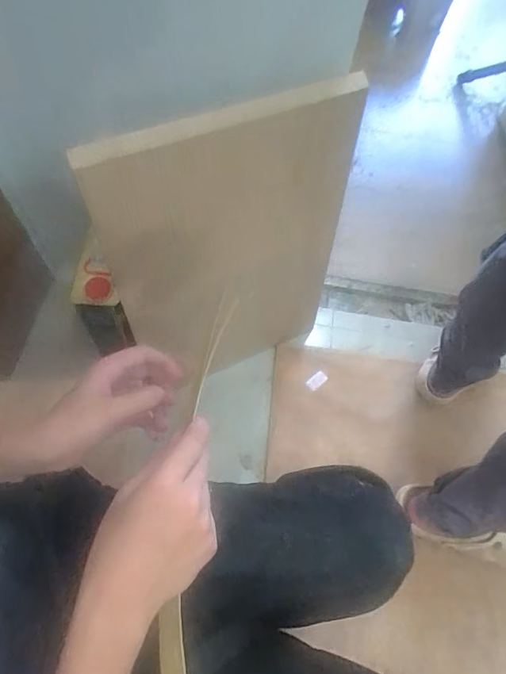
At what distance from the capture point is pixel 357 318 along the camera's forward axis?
1.052 m

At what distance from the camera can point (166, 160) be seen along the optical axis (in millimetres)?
508

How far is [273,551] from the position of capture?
0.365 m

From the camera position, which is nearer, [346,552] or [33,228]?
[346,552]

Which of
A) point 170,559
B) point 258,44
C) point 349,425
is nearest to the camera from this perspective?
point 170,559

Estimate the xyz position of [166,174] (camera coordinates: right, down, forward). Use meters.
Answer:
(-0.102, -0.193, 0.527)

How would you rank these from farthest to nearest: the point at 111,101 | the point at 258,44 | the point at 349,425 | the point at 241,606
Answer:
the point at 349,425
the point at 111,101
the point at 258,44
the point at 241,606

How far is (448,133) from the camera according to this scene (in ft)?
4.654

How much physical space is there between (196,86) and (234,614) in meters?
0.690

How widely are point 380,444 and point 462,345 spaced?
0.847ft

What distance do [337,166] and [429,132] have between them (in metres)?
0.965

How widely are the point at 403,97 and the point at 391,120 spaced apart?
0.383 ft

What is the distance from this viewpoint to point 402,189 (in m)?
1.255

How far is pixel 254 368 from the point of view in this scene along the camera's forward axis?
93.5 cm

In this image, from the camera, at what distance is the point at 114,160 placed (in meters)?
0.474

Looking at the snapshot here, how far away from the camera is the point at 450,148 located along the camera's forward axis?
4.548 feet

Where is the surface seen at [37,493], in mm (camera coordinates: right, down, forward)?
(-227, 165, 466)

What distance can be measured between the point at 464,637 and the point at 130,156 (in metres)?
0.893

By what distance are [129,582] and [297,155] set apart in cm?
53.8

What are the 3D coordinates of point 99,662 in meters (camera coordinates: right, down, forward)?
(-0.097, 0.206, 0.280)

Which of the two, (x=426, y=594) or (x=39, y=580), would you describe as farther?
(x=426, y=594)

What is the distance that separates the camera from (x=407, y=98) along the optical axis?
1441mm

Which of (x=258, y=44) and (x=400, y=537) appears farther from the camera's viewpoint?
(x=258, y=44)
